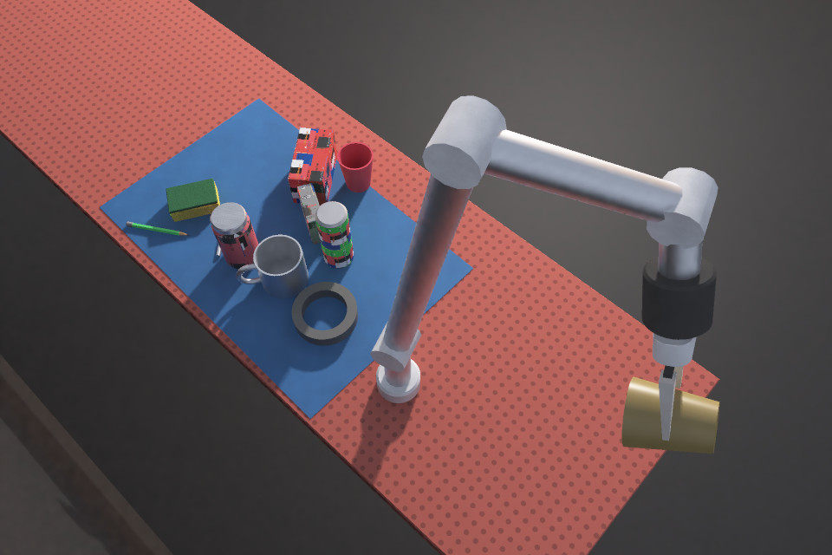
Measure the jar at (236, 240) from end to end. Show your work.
True span ≈ 11.5 cm
Edges: (223, 203), (245, 264)
Span in pixels = √((245 - 223)² + (264 - 203)²) = 65 px
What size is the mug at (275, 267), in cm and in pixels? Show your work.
True span ≈ 10.0 cm
Edges: (266, 290), (290, 237)
Span in pixels = √((290 - 266)² + (290 - 237)²) = 58 px
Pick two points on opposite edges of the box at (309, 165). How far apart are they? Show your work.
True span ≈ 7.7 cm
Edges: (292, 162), (333, 170)
Span in pixels = √((333 - 292)² + (170 - 162)²) = 42 px
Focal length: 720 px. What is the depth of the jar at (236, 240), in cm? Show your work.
Distance = focal length · true span / span in pixels = 720 · 11.5 / 65 = 127.4 cm
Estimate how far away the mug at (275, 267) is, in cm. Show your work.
Distance = focal length · true span / span in pixels = 720 · 10.0 / 58 = 124.1 cm
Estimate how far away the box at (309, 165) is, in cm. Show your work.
Distance = focal length · true span / span in pixels = 720 · 7.7 / 42 = 132.0 cm
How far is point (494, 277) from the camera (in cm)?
125.7
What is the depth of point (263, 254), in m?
1.227
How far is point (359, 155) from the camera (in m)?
1.334
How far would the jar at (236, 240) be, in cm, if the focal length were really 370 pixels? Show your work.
Distance = focal length · true span / span in pixels = 370 · 11.5 / 65 = 65.5 cm
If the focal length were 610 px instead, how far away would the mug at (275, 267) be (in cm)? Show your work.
Distance = focal length · true span / span in pixels = 610 · 10.0 / 58 = 105.2 cm
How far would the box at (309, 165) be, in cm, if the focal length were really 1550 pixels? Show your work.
Distance = focal length · true span / span in pixels = 1550 · 7.7 / 42 = 284.2 cm
